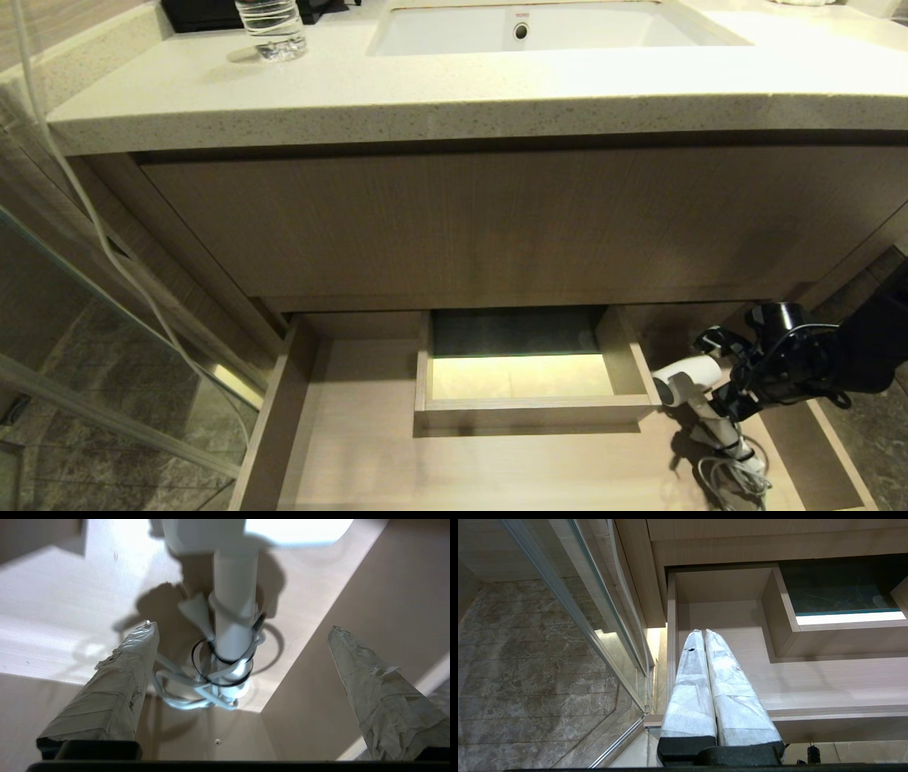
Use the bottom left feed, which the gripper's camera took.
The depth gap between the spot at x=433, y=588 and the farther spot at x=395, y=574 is 3 cm.
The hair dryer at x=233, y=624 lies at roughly 19 cm from the camera.
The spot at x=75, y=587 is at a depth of 20 cm.
